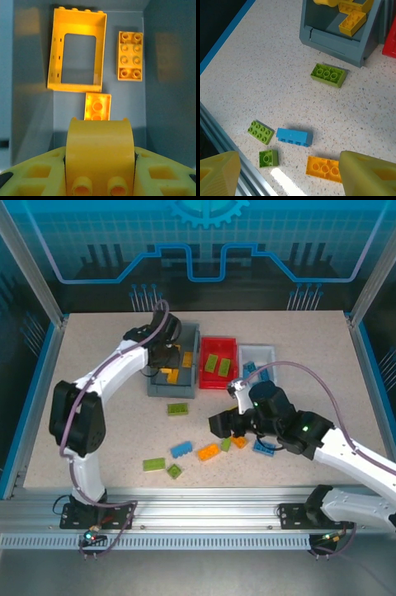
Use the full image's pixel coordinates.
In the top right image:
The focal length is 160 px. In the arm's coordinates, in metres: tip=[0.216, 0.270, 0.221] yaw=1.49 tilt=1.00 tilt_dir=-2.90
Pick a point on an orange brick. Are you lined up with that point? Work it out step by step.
Orange brick: pixel (322, 168)
Going straight down, the gripper lands at: (346, 171)
Error right in the image ~ -0.034 m
Error up in the image ~ 0.005 m
Image right, in the arm's axes = (cos(yaw), sin(yaw)) = (cos(1.49), sin(1.49)) = (0.081, 0.997)
Image up, in the arm's axes = (-sin(yaw), cos(yaw)) = (-0.997, 0.081)
Move = error right * image right + error up * image up = -0.034 * (0.081, 0.997) + 0.005 * (-0.997, 0.081) = (-0.008, -0.033) m
Goal = tip + move = (0.216, 0.270) + (-0.008, -0.033) = (0.208, 0.237) m
Length of the move = sqrt((-0.008)**2 + (-0.033)**2) = 0.034 m
Lined up (within 0.02 m)? 0.034 >= 0.02, so no
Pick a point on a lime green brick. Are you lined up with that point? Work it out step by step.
Lime green brick: pixel (328, 75)
Going straight down, the gripper lands at: (346, 171)
Error right in the image ~ -0.005 m
Error up in the image ~ 0.185 m
Image right, in the arm's axes = (cos(yaw), sin(yaw)) = (cos(1.49), sin(1.49)) = (0.081, 0.997)
Image up, in the arm's axes = (-sin(yaw), cos(yaw)) = (-0.997, 0.081)
Move = error right * image right + error up * image up = -0.005 * (0.081, 0.997) + 0.185 * (-0.997, 0.081) = (-0.185, 0.010) m
Goal = tip + move = (0.216, 0.270) + (-0.185, 0.010) = (0.031, 0.280) m
Length of the move = sqrt((-0.185)**2 + 0.010**2) = 0.185 m
Lined up (within 0.02 m)? 0.185 >= 0.02, so no
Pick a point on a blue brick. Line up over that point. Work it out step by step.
Blue brick: pixel (295, 136)
Going straight down, the gripper lands at: (346, 171)
Error right in the image ~ -0.075 m
Error up in the image ~ 0.060 m
Image right, in the arm's axes = (cos(yaw), sin(yaw)) = (cos(1.49), sin(1.49)) = (0.081, 0.997)
Image up, in the arm's axes = (-sin(yaw), cos(yaw)) = (-0.997, 0.081)
Move = error right * image right + error up * image up = -0.075 * (0.081, 0.997) + 0.060 * (-0.997, 0.081) = (-0.066, -0.070) m
Goal = tip + move = (0.216, 0.270) + (-0.066, -0.070) = (0.150, 0.200) m
Length of the move = sqrt((-0.066)**2 + (-0.070)**2) = 0.096 m
Already lined up (within 0.02 m)? 0.096 >= 0.02, so no
